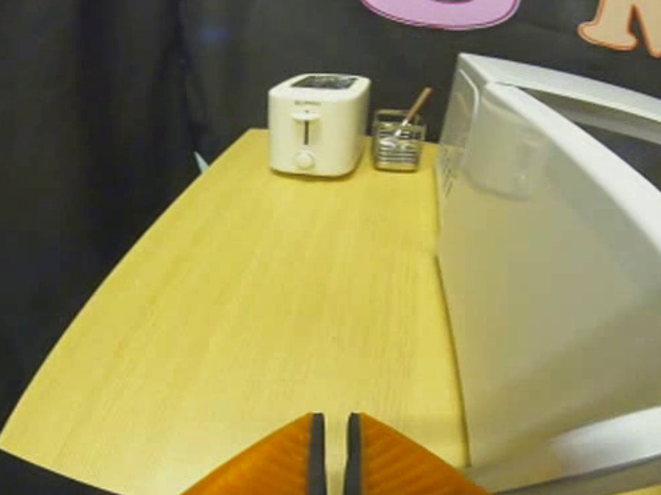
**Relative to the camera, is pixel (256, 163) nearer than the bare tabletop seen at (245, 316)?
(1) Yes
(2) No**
2

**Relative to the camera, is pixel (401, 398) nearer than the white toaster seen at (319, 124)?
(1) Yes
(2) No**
1

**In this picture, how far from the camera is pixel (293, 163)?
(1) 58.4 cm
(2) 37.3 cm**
1

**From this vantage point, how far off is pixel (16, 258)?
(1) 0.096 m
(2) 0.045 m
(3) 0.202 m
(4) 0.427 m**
4

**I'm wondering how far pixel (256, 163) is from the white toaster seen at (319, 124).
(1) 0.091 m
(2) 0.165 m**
2

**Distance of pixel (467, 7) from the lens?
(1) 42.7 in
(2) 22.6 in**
2

